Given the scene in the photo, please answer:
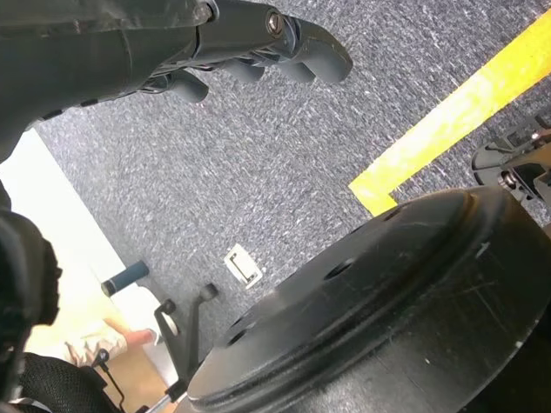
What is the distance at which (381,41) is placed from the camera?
419 millimetres

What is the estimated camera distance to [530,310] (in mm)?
69

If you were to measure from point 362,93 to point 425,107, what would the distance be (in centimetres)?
7.1

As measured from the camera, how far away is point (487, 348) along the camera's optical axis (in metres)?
0.066

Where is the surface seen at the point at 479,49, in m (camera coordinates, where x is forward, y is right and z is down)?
(0.384, 0.206, -0.159)

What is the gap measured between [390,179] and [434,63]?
135 mm

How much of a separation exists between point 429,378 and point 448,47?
1.358 feet

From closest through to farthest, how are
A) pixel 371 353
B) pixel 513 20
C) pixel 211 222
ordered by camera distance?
pixel 371 353, pixel 513 20, pixel 211 222

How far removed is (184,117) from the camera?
52.6cm

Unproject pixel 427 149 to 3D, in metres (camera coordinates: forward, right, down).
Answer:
(0.428, 0.172, -0.064)

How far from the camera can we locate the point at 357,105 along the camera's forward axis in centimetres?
44.5

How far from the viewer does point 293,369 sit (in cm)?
7.3

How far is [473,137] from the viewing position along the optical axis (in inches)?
15.96

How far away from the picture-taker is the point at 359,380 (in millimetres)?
66

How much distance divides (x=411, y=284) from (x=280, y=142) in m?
0.421

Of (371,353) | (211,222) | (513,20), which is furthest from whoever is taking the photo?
(211,222)

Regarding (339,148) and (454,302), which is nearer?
(454,302)

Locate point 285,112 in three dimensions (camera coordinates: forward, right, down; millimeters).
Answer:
(471, 13, -118)

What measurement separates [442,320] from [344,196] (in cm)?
40.9

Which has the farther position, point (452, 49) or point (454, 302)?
point (452, 49)

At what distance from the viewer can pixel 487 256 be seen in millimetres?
72

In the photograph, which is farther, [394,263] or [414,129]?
[414,129]

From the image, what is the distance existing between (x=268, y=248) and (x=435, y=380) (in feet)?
1.513
